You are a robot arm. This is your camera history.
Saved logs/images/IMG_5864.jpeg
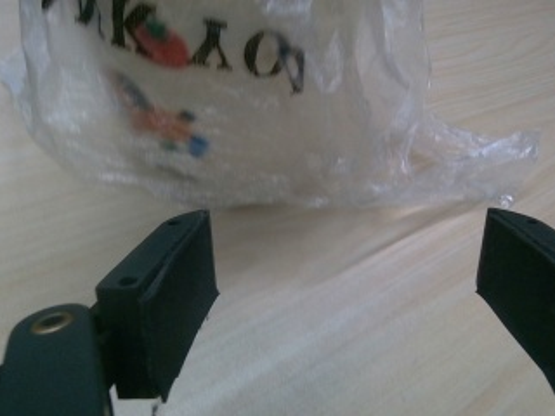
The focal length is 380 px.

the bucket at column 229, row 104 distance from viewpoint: 14.7 cm
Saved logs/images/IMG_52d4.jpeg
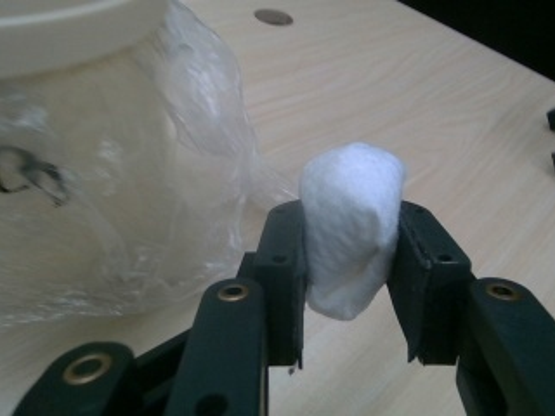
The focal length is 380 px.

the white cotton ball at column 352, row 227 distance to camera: 8.9 cm
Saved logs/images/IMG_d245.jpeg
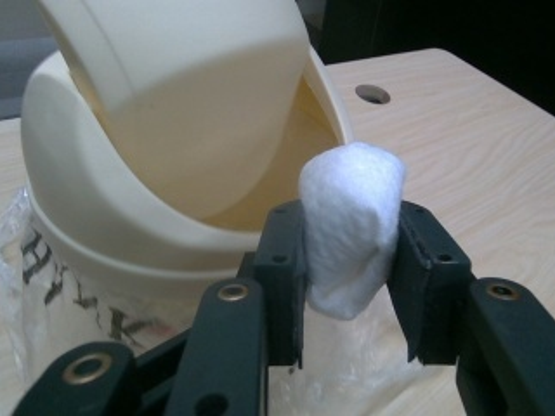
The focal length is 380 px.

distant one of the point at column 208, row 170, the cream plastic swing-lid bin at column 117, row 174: the point at column 208, row 170
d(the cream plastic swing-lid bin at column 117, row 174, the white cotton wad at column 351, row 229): 7.0 cm
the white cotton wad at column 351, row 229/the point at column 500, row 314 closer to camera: the point at column 500, row 314
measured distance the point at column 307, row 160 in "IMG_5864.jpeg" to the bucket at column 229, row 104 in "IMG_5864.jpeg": 4.6 cm
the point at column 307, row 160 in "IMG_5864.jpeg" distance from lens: 17.5 cm
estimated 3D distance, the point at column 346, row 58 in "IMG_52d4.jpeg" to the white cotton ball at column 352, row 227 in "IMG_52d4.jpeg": 38.3 cm
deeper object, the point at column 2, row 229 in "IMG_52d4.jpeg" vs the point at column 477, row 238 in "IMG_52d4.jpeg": the point at column 477, row 238 in "IMG_52d4.jpeg"
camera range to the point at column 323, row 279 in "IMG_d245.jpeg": 9.6 cm
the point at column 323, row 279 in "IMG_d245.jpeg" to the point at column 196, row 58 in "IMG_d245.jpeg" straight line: 7.7 cm
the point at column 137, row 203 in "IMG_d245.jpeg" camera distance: 11.4 cm
